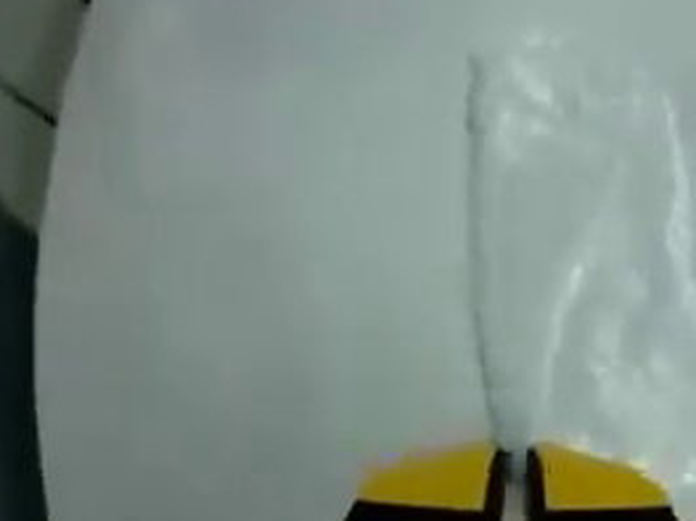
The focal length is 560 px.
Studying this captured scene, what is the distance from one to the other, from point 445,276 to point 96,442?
0.116m

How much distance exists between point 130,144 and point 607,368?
0.170 meters

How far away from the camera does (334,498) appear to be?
13.4 centimetres

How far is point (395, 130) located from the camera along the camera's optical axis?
17.1 cm

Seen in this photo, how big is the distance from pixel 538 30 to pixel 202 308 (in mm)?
145

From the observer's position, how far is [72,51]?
22.4cm

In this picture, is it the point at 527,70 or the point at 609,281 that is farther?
the point at 527,70

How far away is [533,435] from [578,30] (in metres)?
0.138

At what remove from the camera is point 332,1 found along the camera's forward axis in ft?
0.657

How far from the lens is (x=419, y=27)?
0.187 m

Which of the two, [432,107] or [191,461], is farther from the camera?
[432,107]

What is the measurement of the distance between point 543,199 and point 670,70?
0.072 meters

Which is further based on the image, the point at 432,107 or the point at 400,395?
the point at 432,107

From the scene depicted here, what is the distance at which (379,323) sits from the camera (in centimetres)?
14.9

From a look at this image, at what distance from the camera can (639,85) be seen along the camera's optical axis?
0.160 meters

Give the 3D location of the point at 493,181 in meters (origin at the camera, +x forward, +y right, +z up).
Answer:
(0.158, 0.042, 0.023)

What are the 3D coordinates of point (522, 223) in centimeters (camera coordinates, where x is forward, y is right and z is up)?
(15.1, 4.9, 1.0)

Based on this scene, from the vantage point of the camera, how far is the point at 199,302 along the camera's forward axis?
162mm

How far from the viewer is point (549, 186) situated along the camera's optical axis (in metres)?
0.153

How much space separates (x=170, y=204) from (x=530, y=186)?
113 mm

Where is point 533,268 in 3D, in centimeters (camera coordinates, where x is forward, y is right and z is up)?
(14.5, 4.9, -0.3)
